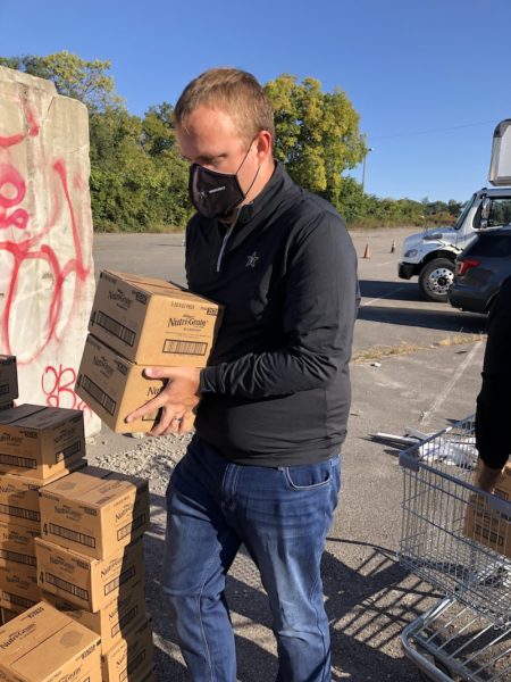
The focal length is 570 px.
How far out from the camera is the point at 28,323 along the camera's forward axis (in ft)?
13.1

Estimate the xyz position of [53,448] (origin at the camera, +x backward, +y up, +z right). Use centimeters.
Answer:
(-236, -45, -84)

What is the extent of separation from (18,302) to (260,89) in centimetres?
278

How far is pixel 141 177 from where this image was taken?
106ft

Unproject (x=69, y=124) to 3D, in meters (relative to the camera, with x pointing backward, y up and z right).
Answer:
(-4.00, 1.53, -1.31)

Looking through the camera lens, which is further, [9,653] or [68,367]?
[68,367]

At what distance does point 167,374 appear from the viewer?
174 centimetres

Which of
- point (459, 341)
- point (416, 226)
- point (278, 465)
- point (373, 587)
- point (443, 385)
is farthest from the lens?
point (416, 226)

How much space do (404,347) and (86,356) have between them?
695 cm

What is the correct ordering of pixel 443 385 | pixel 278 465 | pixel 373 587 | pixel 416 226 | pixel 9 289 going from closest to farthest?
1. pixel 278 465
2. pixel 373 587
3. pixel 9 289
4. pixel 443 385
5. pixel 416 226

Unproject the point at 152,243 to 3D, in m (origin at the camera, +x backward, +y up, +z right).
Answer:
(-24.80, 4.26, -4.51)

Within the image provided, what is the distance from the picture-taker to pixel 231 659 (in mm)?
2008

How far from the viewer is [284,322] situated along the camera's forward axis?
5.31ft

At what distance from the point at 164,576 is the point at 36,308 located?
2635 millimetres

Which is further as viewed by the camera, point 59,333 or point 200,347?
point 59,333

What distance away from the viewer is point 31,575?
7.95 ft

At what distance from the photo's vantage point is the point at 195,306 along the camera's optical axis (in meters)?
1.75

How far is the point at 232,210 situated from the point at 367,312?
32.4 ft

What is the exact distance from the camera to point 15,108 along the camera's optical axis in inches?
140

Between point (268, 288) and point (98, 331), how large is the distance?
2.25ft

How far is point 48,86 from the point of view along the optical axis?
3828 mm

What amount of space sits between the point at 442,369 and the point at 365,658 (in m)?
5.20
